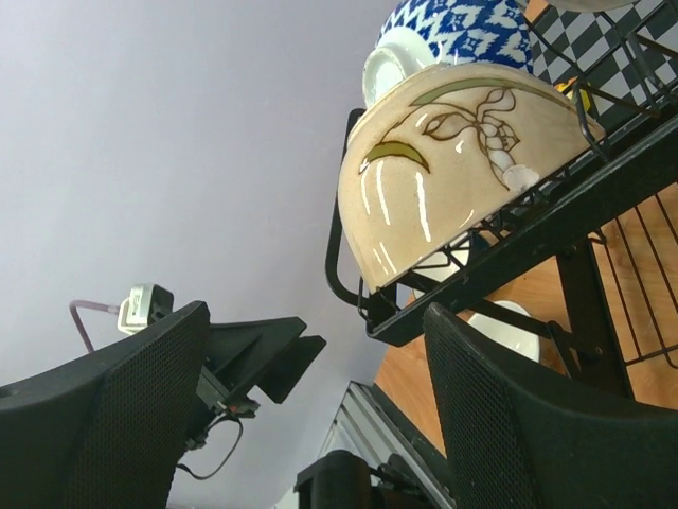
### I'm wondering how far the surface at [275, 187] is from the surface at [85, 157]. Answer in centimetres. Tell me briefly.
It's about 27.1cm.

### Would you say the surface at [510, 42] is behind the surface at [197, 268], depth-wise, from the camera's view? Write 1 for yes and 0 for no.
0

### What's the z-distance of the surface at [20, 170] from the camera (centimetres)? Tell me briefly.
It's roughly 60.5cm from the lens.

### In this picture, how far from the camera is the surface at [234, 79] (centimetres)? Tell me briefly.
The surface at [234, 79] sits about 67.3cm away.

